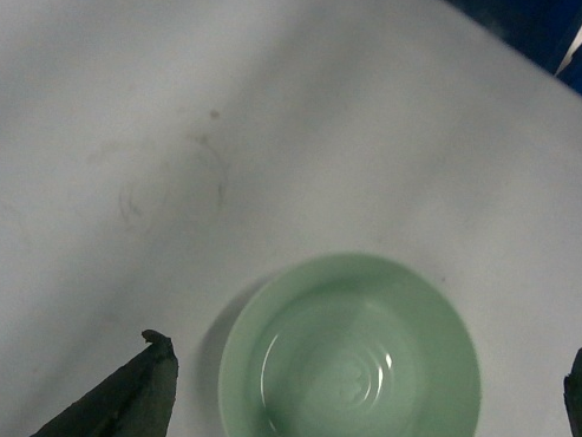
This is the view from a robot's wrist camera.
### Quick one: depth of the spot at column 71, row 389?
237 mm.

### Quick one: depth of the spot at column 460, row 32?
330 mm.

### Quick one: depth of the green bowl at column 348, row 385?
245 mm.

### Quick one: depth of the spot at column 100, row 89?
295 mm.

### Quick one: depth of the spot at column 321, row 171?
286 mm.

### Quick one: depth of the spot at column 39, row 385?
237 mm.

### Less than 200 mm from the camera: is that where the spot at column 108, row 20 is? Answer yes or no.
No.

